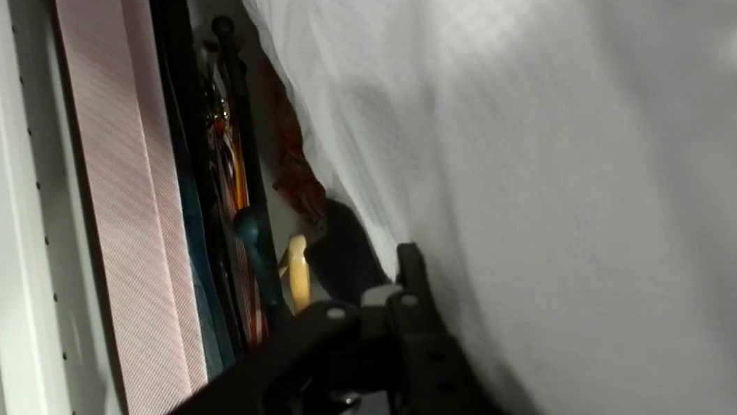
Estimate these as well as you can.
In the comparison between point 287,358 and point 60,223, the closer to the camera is point 287,358.
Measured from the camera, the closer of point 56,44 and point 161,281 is point 161,281.
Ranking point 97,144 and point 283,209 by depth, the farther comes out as point 283,209.
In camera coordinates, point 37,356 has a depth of 24 cm.
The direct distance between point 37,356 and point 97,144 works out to 11 cm.
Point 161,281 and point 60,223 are 8 cm apart.
